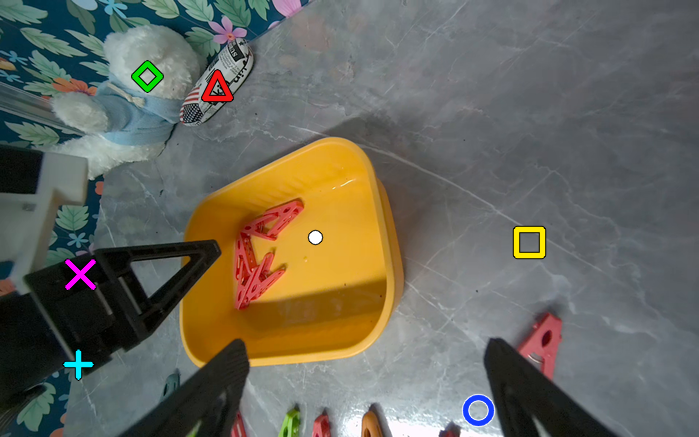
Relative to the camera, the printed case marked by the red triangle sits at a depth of 14.6 inches.
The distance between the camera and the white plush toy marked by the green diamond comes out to 14.2 inches.
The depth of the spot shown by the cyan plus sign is 5.8 inches.
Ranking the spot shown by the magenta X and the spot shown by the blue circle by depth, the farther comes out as the spot shown by the blue circle.
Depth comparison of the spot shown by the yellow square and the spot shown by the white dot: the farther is the spot shown by the white dot.
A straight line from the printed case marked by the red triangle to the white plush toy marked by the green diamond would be 3.9 inches long.
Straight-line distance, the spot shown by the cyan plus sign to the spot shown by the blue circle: 10.6 inches.
